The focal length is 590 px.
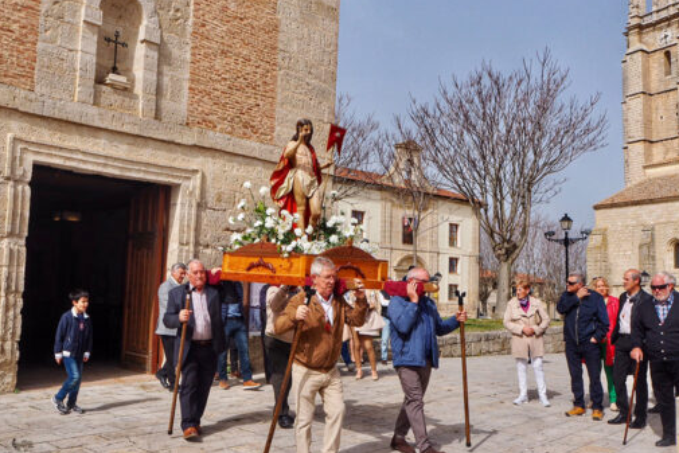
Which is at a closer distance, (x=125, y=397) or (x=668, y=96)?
(x=125, y=397)

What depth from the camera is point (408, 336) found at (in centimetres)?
585

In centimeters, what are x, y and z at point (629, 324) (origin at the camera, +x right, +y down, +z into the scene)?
(368, 125, 746)

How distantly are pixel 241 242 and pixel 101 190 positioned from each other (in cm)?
629

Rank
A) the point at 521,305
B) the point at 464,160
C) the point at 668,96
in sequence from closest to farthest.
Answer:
the point at 521,305
the point at 464,160
the point at 668,96

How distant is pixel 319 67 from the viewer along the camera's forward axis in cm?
1176

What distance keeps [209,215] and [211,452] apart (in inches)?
202

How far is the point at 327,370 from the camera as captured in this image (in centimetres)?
532

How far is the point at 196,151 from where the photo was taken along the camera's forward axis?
32.7ft

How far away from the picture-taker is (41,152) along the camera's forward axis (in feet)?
27.1

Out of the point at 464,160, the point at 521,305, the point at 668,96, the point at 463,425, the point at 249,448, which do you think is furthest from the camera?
the point at 668,96

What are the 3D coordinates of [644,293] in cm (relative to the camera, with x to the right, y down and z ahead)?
(385, 85, 743)

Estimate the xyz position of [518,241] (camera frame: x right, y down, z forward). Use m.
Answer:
(6.34, 0.52, 20.83)

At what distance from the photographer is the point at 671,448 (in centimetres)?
635

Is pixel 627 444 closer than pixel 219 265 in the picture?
Yes

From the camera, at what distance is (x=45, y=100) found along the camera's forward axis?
326 inches

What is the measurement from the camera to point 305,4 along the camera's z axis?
11.5 metres

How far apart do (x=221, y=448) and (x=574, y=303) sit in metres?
5.19

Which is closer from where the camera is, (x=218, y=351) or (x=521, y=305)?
(x=218, y=351)

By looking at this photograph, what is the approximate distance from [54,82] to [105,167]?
4.51 ft

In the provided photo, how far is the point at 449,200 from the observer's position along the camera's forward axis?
41956 mm

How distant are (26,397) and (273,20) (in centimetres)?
751

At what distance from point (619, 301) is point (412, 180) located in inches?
701
